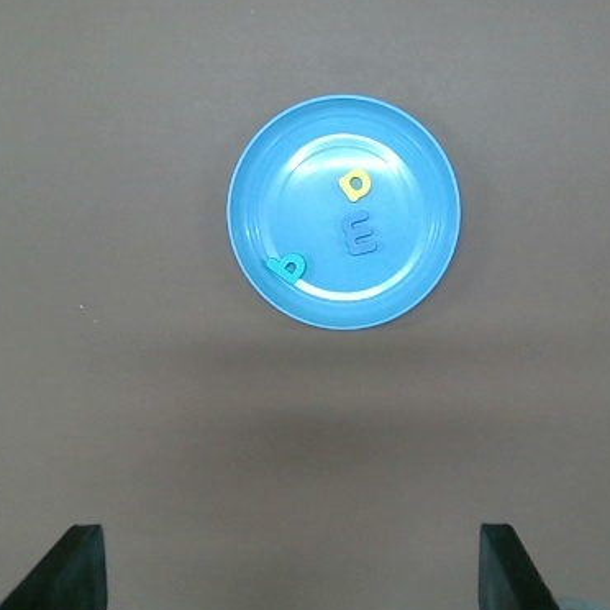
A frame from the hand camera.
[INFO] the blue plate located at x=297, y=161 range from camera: 549 millimetres
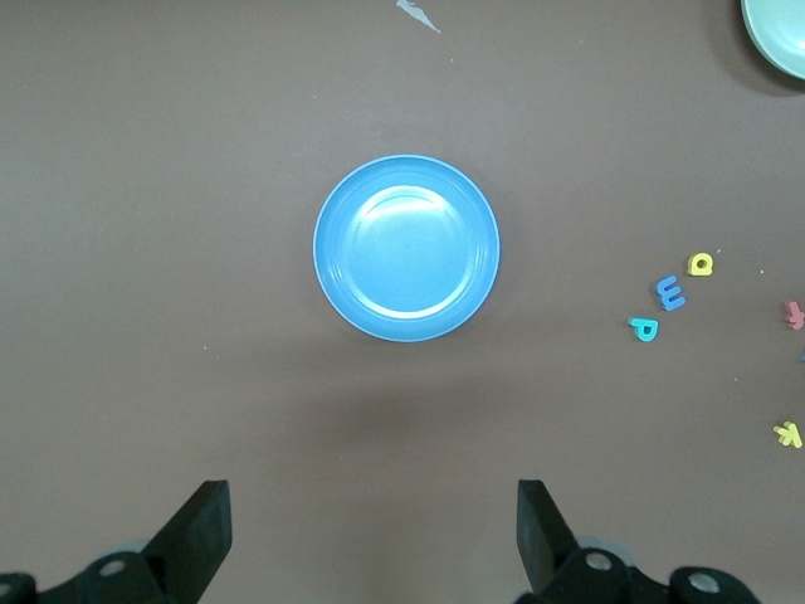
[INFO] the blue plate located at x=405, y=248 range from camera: 534 millimetres
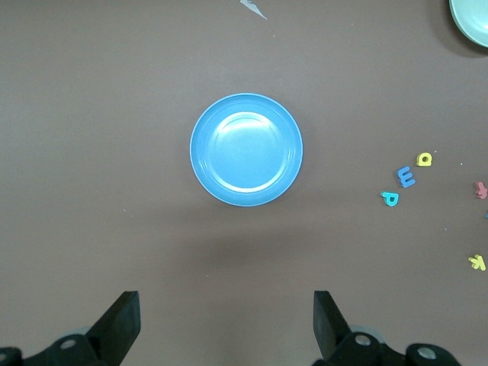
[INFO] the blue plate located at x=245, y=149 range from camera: 534 millimetres
